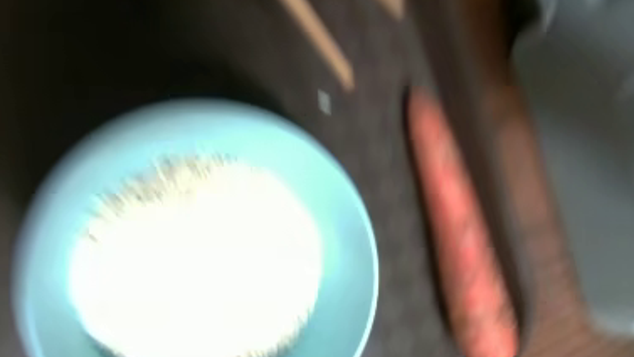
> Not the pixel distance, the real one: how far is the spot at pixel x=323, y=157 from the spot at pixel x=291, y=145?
1.4 cm.
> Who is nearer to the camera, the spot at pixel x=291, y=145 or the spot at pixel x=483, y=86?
The spot at pixel x=291, y=145.
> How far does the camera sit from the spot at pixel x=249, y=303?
22.7 cm.
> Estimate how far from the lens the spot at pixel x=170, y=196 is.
22.0 cm.
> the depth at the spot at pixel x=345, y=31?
25.7 cm.
